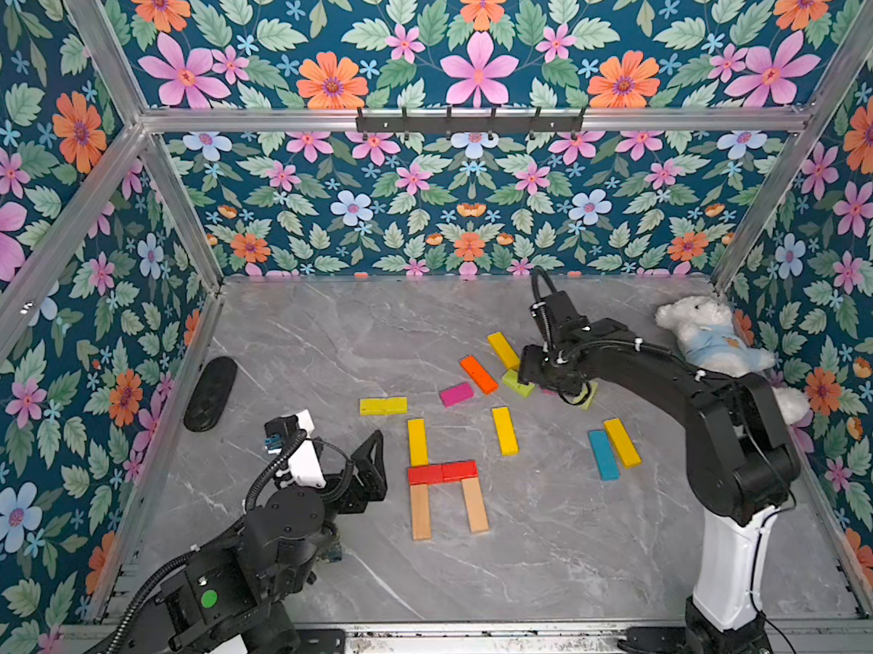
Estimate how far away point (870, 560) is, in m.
0.856
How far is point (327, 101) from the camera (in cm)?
93.8
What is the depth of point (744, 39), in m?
0.859
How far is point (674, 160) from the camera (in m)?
1.035
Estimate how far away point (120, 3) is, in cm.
81.6
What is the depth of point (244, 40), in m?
0.851
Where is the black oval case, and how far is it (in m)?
(212, 389), 1.006 m
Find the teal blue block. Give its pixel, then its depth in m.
(608, 466), 0.940 m
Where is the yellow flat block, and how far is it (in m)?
(398, 405), 1.010 m
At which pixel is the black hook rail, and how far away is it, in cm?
(493, 123), 93.8 cm
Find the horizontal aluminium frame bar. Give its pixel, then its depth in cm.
(149, 119), 95.1 cm
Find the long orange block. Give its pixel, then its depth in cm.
(469, 363), 107.4 cm
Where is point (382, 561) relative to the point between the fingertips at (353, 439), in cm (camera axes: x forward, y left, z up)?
13.0, -2.4, -22.2
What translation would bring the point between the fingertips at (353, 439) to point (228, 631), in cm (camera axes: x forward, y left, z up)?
-20.6, 8.5, -14.1
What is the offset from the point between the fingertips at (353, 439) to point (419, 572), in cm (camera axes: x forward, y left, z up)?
11.7, -8.5, -23.4
